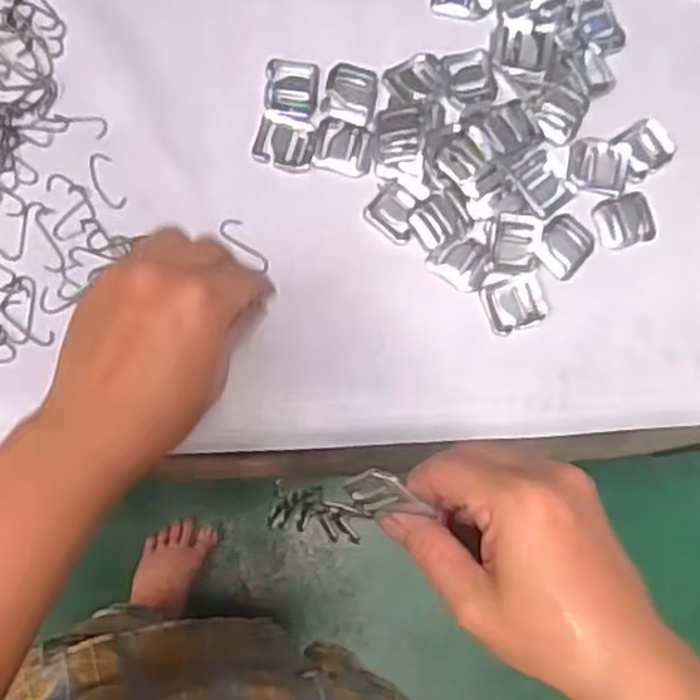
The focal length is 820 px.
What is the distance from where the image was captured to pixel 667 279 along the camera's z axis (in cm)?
51.5

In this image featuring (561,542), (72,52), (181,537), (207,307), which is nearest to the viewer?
(561,542)

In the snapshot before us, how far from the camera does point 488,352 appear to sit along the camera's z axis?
484 millimetres

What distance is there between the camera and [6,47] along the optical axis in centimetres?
47.6

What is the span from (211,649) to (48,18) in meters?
0.373

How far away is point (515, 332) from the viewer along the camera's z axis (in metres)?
0.491

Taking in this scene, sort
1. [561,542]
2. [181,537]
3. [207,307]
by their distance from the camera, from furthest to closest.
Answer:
[181,537]
[207,307]
[561,542]

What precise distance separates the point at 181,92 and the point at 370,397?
0.207 metres

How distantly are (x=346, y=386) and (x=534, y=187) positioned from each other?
0.550 feet

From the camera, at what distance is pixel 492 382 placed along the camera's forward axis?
481 mm

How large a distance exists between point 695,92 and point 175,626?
468mm

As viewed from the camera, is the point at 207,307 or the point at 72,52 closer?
the point at 207,307

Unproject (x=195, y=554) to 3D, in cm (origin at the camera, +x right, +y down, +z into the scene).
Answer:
(-22.5, 29.7, 115.5)

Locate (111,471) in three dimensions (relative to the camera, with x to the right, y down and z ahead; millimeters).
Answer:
(-95, 49, 320)

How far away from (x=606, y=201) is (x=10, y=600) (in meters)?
0.401

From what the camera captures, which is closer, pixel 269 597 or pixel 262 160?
pixel 262 160

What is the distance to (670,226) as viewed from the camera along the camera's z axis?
20.39 inches

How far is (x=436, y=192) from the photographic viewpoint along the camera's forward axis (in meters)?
0.493

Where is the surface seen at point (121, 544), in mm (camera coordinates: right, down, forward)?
(-340, 289, 1179)

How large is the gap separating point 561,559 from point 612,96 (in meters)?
0.344

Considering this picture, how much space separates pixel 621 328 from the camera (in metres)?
0.504

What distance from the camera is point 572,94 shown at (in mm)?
523

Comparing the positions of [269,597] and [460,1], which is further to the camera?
[269,597]
